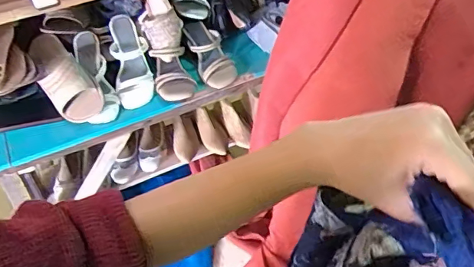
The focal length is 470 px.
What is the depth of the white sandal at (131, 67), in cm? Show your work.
Endpoints: (122, 14), (138, 107)
True size: about 22.1 cm
Size in pixels = sqrt((138 - 122)^2 + (107 - 14)^2) = 94 px
Depth = focal length * true size / size in pixels = 470 * 22.1 / 94 = 110.5 cm
